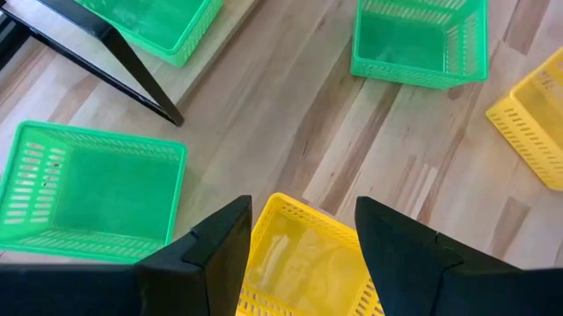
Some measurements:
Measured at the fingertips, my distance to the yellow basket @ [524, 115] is 33cm.
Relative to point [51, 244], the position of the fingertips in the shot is higher.
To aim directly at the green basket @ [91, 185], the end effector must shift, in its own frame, down.
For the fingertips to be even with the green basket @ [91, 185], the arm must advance 18cm.
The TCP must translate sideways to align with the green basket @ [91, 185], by 22cm to the left.
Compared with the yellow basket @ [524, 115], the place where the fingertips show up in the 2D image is lower.
